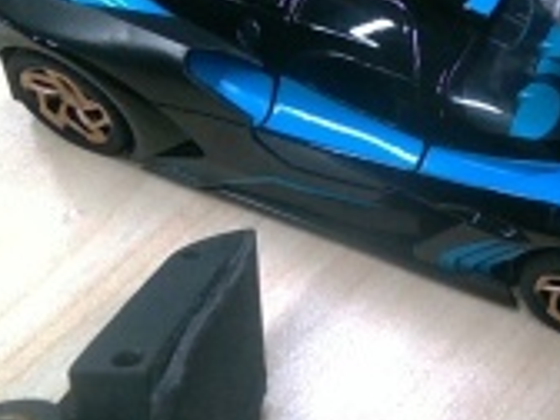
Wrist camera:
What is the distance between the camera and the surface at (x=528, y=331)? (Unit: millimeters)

115 mm.

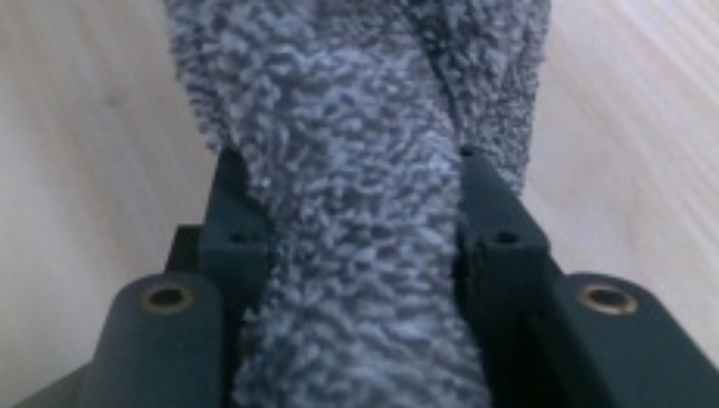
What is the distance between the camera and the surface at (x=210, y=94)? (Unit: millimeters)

93 mm.

